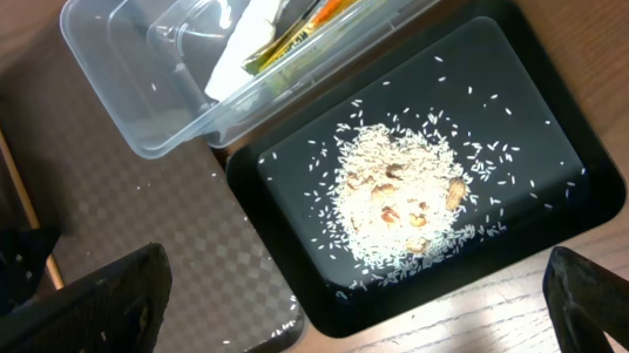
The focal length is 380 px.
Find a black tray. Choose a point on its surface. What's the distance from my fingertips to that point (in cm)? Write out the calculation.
Where the fingertips would meet: pixel (351, 280), depth ≈ 9.5 cm
Black tray: pixel (479, 49), depth ≈ 30.6 cm
Ahead = object depth − fingertip depth = 30.6 − 9.5 = 21.1 cm
Right of the fingertips ≈ 10.3 cm
Down from the fingertips ≈ -10.8 cm
Straight-line distance = √(ahead² + right² + down²) = √(21.1² + 10.3² + (-10.8)²) = 25.8 cm
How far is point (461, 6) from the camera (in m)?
0.30
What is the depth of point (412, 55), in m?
0.32
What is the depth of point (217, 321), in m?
0.40
